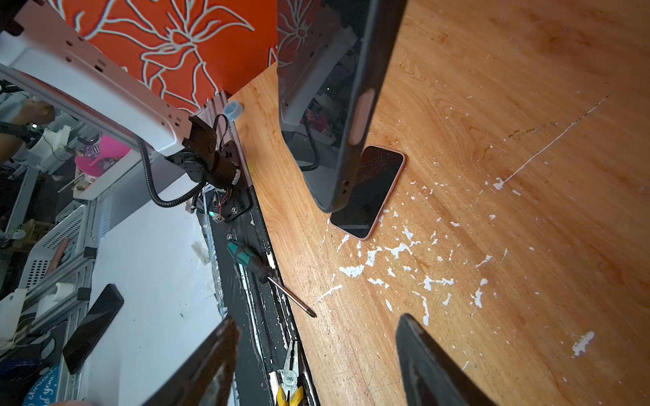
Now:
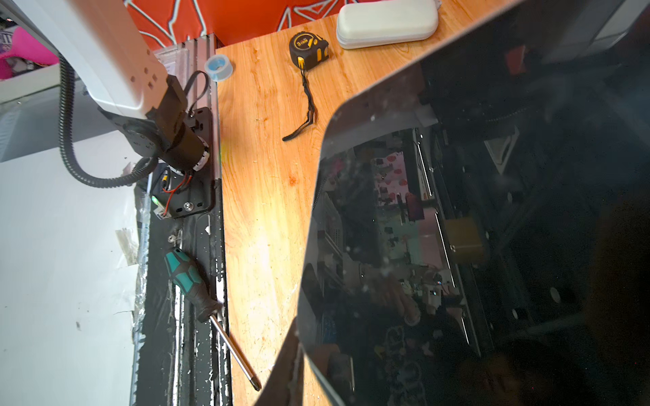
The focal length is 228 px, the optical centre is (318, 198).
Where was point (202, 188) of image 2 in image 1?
[241, 196]
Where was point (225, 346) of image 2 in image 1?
[284, 295]
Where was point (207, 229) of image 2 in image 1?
[252, 222]
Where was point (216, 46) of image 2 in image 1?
[227, 97]
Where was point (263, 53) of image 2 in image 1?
[260, 87]
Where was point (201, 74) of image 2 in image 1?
[221, 116]
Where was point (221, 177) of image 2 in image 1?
[252, 183]
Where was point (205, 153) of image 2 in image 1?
[237, 170]
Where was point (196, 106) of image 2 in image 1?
[223, 141]
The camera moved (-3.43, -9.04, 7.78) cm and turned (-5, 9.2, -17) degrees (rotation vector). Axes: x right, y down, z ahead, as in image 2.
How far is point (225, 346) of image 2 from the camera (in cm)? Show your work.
In image 1: (284, 295)
Lens distortion: small, but non-square pixels can throw off triangulation
Depth by eye ~ 29.0 cm
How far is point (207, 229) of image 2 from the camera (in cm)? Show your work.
In image 1: (252, 222)
Lens distortion: small
Without the rotation = (252, 222) rotated by (5, -9.2, 17) degrees = (209, 176)
Disparity in y = 176 - 229 = -53 px
Pixels from centre = 176 - 198 = -22 px
Depth = (focal length * move down - pixels from centre * move ahead) / disparity = (228 * (-9.04) - (-22) * 7.78) / (-53) = (-2061.12 - (-171.16)) / (-53) = -1889.96 / (-53) = 35.7 cm
